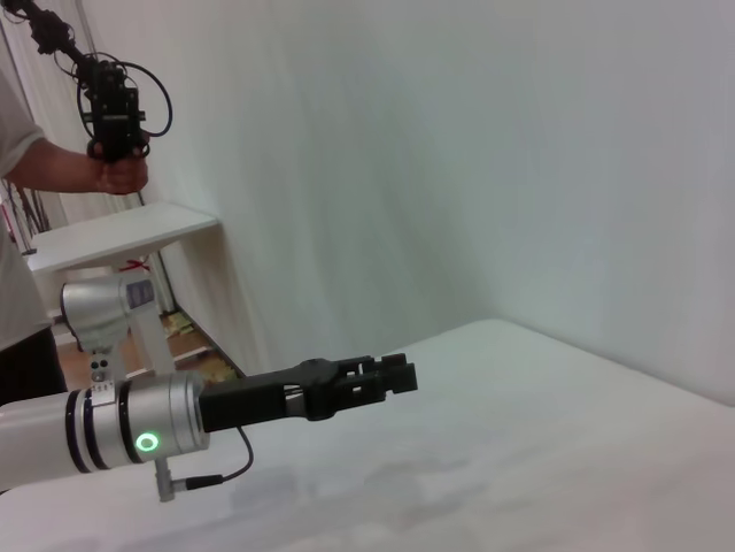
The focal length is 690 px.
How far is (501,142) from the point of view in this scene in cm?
77.8

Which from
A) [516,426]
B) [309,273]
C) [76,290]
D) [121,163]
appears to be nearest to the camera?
[76,290]

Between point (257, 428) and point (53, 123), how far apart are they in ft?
8.70

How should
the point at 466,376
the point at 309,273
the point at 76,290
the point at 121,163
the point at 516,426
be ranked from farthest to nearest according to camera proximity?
1. the point at 309,273
2. the point at 121,163
3. the point at 466,376
4. the point at 516,426
5. the point at 76,290

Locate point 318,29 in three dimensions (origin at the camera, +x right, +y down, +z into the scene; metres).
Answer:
(-0.087, -0.384, 1.082)

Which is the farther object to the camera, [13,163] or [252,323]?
[252,323]

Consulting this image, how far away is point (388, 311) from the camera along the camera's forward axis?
3.809 ft

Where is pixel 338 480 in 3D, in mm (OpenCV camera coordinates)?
(-32, 172, 595)

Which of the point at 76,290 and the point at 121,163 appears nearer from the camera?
the point at 76,290

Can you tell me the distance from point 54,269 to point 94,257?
0.335 ft

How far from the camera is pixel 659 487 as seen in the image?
0.52 m

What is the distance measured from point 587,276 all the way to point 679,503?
27.7 centimetres

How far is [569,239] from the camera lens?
73.0 centimetres

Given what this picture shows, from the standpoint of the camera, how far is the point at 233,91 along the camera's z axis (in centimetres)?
152.8

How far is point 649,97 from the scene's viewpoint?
0.59 meters

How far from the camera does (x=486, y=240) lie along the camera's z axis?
859 mm

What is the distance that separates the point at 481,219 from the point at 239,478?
1.386 ft

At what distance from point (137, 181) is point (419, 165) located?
1.307ft

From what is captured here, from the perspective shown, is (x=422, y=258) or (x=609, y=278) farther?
(x=422, y=258)

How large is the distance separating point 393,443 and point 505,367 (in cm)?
17.5

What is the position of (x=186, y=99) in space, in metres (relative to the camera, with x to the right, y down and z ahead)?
(-0.508, -0.480, 1.887)

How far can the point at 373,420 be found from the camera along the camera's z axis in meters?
0.69

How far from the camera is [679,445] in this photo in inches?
22.13
